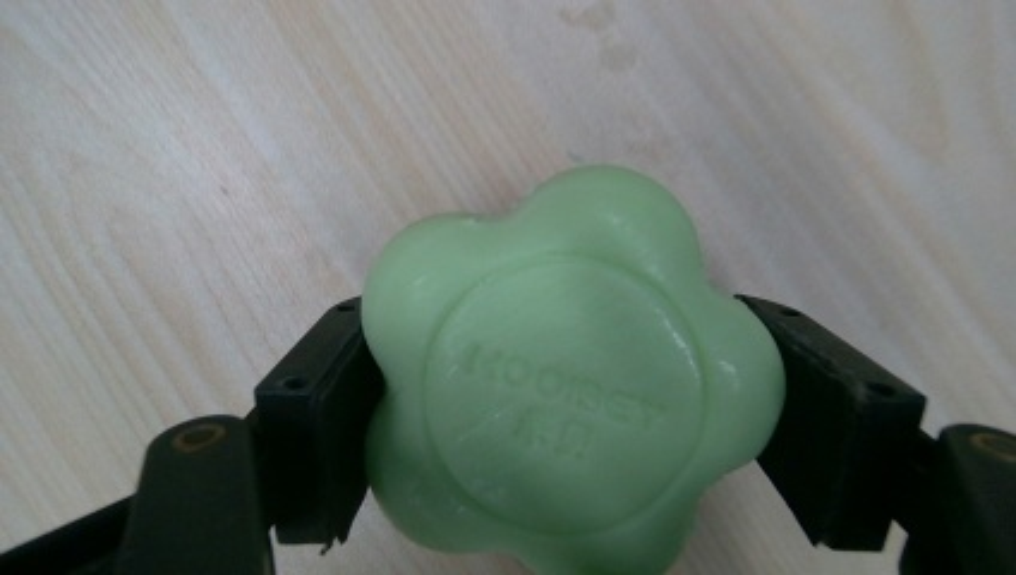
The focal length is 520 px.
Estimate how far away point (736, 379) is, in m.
0.064
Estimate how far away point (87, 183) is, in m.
0.118
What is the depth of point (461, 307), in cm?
6.4
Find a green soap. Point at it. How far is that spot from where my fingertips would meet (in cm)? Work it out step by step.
Where the fingertips would meet: at (548, 317), depth ≈ 11.2 cm
Green soap: at (583, 374), depth ≈ 6.1 cm
Ahead = object depth - fingertip depth = 6.1 - 11.2 = -5.1 cm
Right of the fingertips ≈ 0.0 cm
Down from the fingertips ≈ 0.4 cm
Straight-line distance = √(ahead² + right² + down²) = √((-5.1)² + 0.0² + 0.4²) = 5.1 cm
